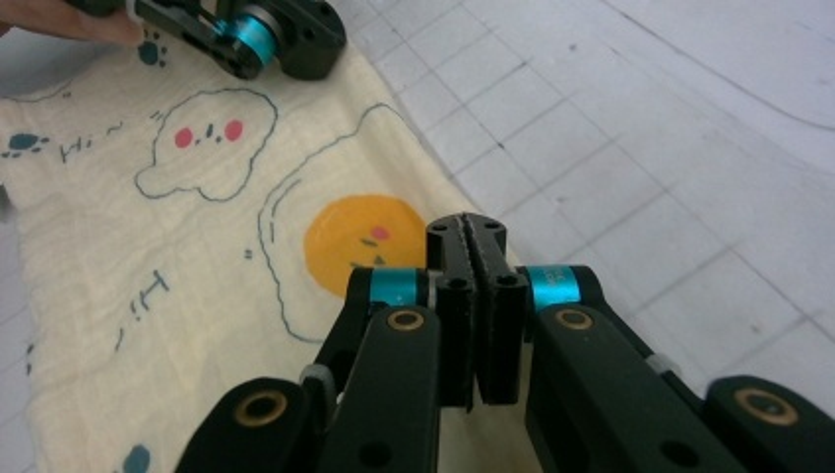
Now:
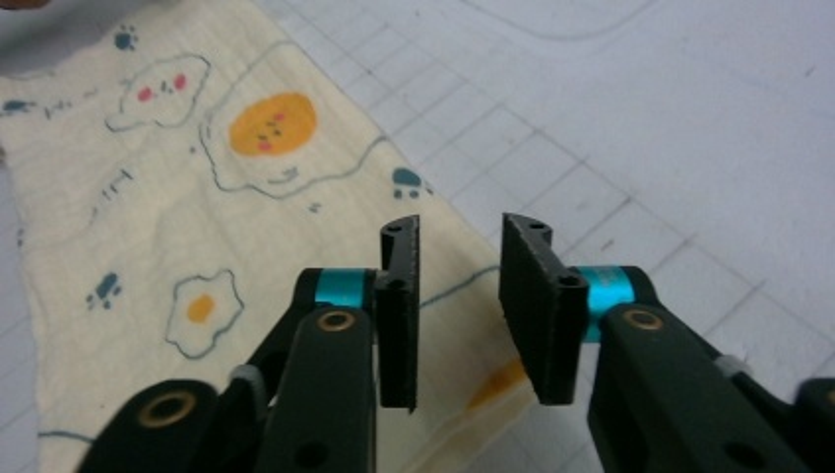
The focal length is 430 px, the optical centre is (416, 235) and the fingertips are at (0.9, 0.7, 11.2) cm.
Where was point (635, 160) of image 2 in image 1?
out of view
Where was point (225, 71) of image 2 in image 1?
[299, 131]
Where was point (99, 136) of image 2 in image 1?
[127, 199]
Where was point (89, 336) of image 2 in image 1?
out of view
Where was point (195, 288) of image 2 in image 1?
out of view
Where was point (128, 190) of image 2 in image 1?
[164, 308]
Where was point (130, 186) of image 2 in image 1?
[166, 302]
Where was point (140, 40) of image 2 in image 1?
[170, 52]
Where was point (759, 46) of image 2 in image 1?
out of view
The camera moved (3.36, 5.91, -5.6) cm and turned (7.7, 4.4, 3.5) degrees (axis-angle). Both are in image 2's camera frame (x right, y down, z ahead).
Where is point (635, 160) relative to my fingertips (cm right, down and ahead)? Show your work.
Same point in image 1: out of view, so can't triangulate
Estimated depth ≈ 13.3 cm
Right of the camera = (x − centre x) × depth / focal length = (635 − 416) × 13.3 / 430 = 6.8 cm
Down from the camera = (y − centre y) × depth / focal length = (160 − 235) × 13.3 / 430 = -2.3 cm
Offset = (right, down, depth) − fingertips = (6.8, -2.3, 13.3) − (0.9, 0.7, 11.2) = (5.9, -3.0, 2.1) cm
If I closed now, would that point be between the fingertips? no
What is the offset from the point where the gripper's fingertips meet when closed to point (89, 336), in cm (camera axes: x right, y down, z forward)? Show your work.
Same point in image 1: out of view, so can't triangulate
Estimated depth ≈ 15.4 cm
Right of the camera ≈ -11.9 cm
Down from the camera ≈ 3.6 cm
Offset = (right, down, depth) − fingertips = (-11.9, 3.6, 15.4) − (0.9, 0.7, 11.2) = (-12.8, 2.9, 4.2) cm
If I closed now, would that point be between the fingertips? no
